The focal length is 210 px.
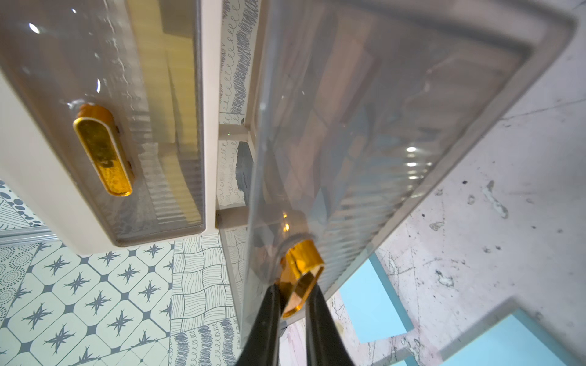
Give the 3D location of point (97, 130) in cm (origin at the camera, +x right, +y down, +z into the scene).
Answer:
(-10.0, -2.3, 10.6)

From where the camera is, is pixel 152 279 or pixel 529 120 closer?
pixel 529 120

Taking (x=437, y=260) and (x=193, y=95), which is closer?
(x=193, y=95)

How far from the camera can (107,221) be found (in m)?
0.159

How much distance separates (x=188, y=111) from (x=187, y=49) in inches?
1.25

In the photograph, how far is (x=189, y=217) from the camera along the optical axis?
187mm

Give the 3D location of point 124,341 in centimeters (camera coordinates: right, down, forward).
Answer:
(-40.1, 36.7, 49.6)

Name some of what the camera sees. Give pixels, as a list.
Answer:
- gold handle [302,273]
- drawer [396,111]

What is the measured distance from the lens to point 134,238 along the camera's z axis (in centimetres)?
18.1

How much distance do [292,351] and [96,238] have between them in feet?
1.428

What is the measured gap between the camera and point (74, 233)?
0.519 feet

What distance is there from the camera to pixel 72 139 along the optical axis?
112 millimetres

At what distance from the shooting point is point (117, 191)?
0.135 metres

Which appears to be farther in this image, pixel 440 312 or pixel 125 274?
pixel 125 274

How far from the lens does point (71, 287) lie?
20.97 inches

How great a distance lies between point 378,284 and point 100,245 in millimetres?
254

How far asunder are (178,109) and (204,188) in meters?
0.065

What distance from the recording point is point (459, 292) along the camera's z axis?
0.484 ft
